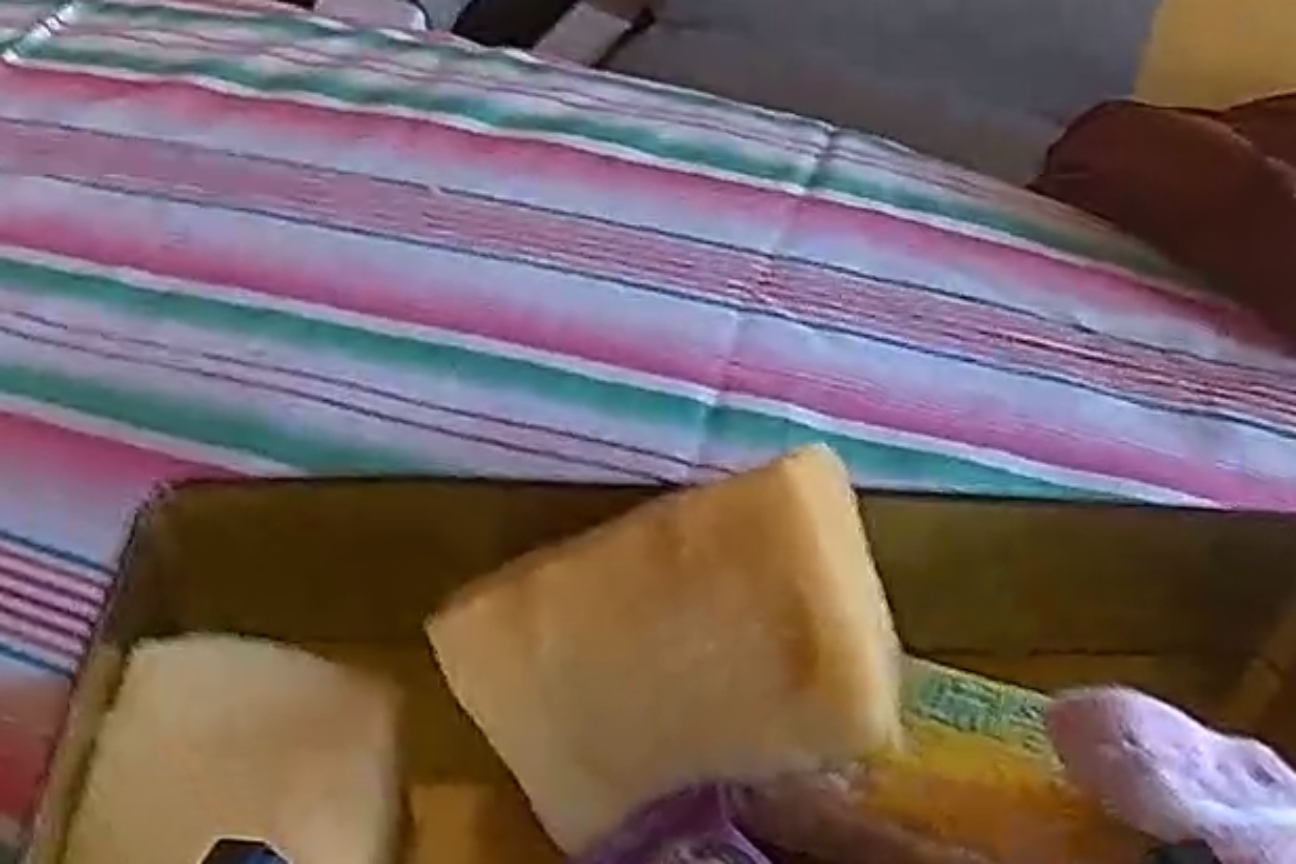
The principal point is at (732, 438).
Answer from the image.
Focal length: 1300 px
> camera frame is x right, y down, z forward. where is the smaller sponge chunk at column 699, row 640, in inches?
(-0.1, 0.9, 8.6)
